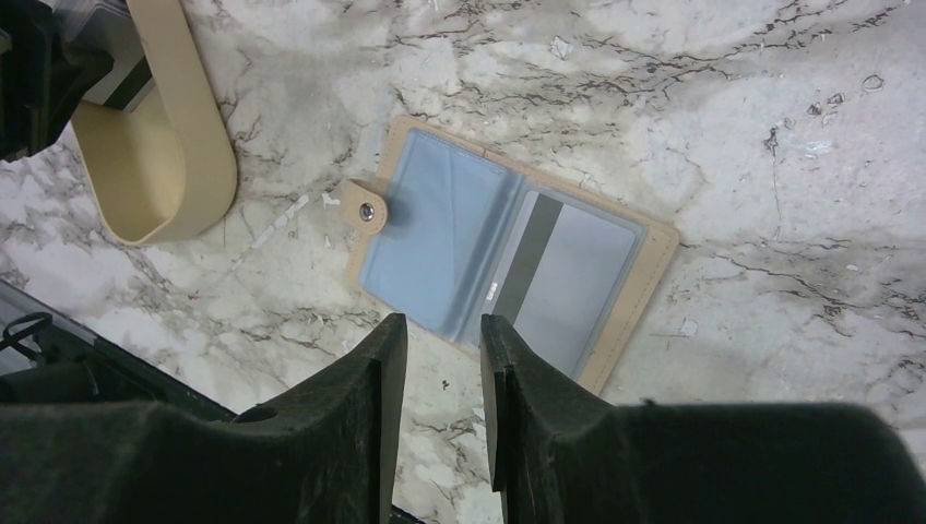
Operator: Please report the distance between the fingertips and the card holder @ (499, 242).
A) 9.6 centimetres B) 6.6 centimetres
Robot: A
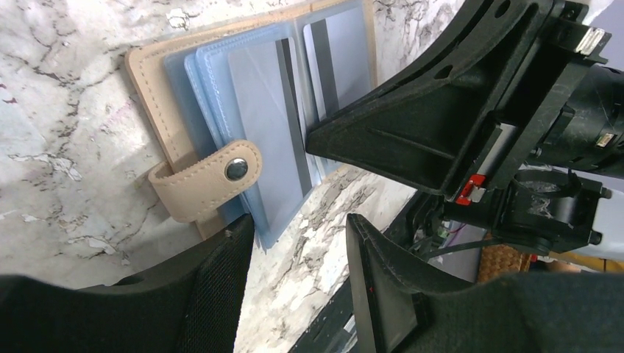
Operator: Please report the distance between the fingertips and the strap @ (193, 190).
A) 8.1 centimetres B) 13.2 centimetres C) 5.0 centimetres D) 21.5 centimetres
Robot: C
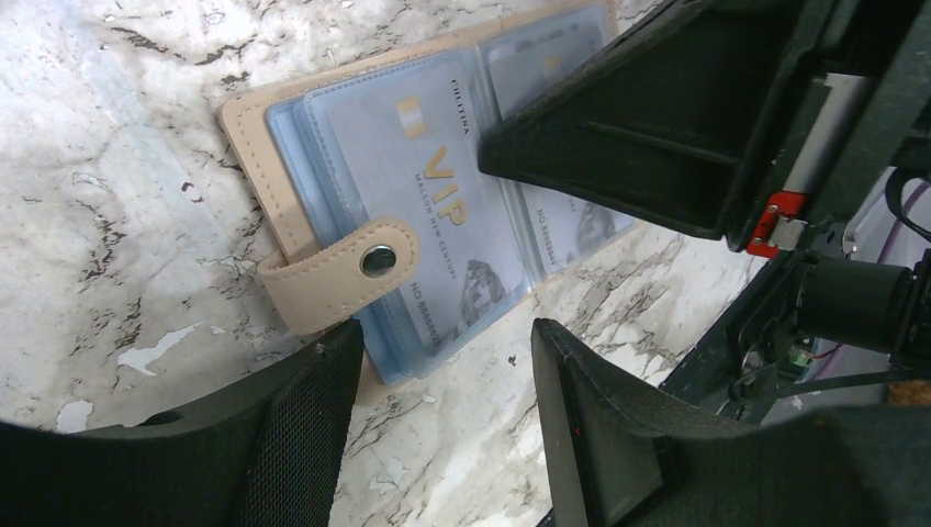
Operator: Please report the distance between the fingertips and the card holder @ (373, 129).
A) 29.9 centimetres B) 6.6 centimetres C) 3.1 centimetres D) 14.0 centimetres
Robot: B
